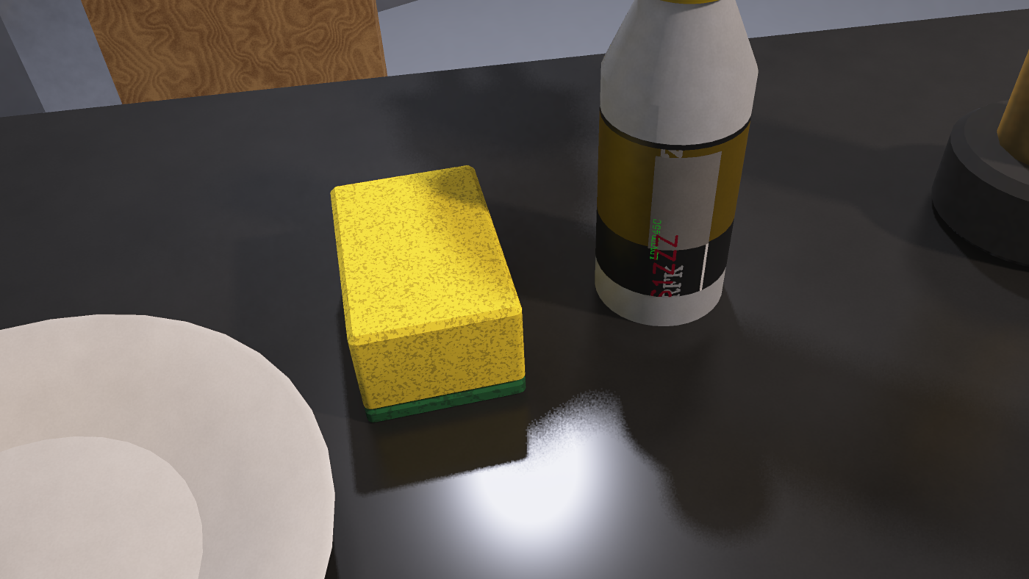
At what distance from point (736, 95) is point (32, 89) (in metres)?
2.30

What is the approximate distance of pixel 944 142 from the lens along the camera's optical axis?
1.313 feet

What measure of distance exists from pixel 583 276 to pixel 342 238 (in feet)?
0.32

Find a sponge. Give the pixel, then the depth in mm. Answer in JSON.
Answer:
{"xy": [426, 294], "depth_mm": 278}

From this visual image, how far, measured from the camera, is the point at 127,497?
0.27m

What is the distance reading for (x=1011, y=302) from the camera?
321 mm

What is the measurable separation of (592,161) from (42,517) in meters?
0.26

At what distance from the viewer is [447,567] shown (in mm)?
251

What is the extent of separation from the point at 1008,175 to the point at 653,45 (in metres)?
0.16

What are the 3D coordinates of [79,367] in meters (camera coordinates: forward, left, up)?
(0.298, 0.151, -0.027)

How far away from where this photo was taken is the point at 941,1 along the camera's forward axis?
242.4 cm

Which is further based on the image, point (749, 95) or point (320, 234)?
point (320, 234)

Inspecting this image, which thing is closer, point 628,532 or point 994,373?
point 628,532

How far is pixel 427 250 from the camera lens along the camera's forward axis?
0.29 m

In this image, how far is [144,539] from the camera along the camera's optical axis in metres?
0.26

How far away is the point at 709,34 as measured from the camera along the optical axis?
0.25 m

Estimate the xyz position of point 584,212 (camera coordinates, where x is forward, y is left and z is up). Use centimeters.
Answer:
(37.2, -3.0, 3.3)

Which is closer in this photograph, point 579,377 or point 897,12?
point 579,377
